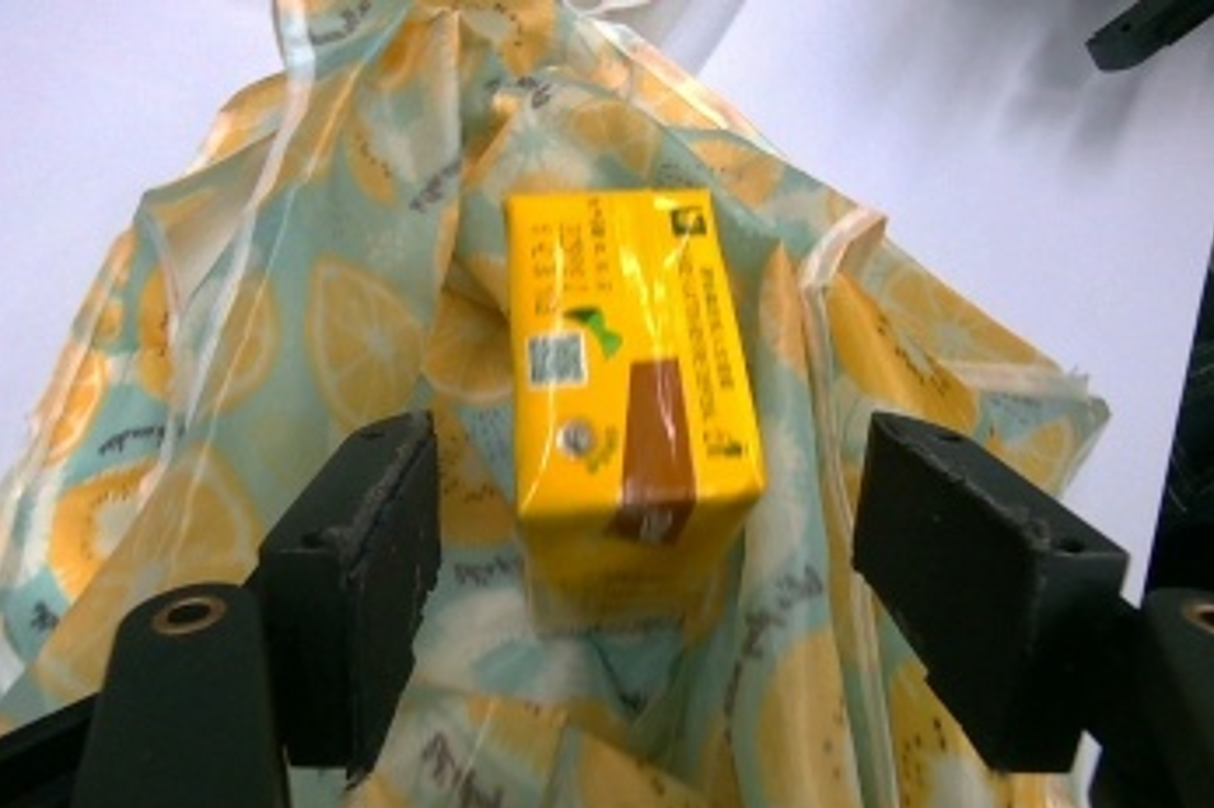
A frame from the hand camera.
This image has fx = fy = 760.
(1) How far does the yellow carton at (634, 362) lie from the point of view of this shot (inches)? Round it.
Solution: 6 inches
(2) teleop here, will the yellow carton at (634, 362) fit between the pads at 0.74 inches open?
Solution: No
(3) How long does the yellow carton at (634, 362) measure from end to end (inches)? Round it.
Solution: 3 inches
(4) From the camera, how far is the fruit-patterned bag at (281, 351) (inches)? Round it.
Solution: 6 inches
